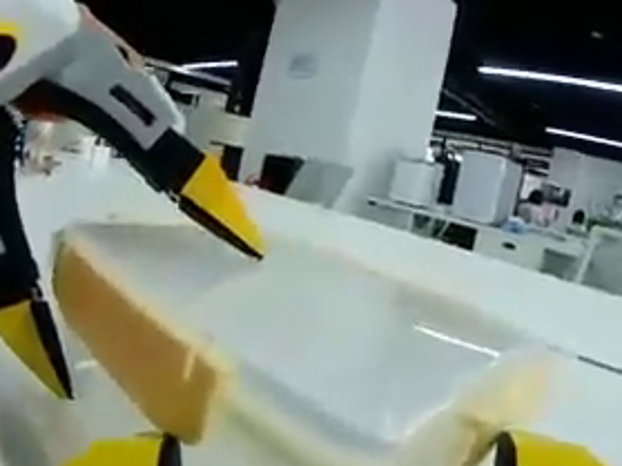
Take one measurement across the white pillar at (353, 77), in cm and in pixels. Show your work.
True size ≈ 145.3 cm
Edges: (266, 57), (438, 97)
Size in the image = √((438 - 266)² + (97 - 57)²) = 177 px
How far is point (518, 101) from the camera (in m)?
5.165
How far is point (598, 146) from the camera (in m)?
5.225
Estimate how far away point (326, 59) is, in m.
3.333
